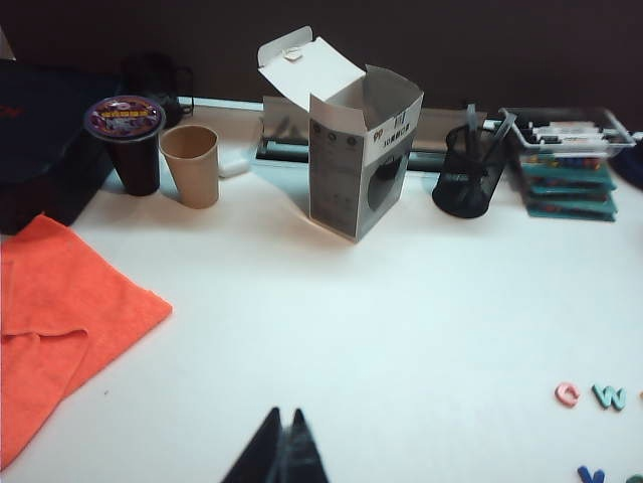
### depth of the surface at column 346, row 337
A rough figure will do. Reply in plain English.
Close to 20 inches.

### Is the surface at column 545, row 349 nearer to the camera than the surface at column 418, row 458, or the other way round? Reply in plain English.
The surface at column 418, row 458 is nearer the lens.

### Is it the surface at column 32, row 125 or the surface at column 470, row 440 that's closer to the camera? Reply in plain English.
Pretty sure it's the surface at column 470, row 440.

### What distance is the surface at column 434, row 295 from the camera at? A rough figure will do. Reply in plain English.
Estimated at 22 inches.

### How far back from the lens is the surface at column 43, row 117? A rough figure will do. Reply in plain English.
It's 24 inches away.

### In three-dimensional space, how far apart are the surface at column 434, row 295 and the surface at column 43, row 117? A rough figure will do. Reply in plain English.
They're about 22 inches apart.

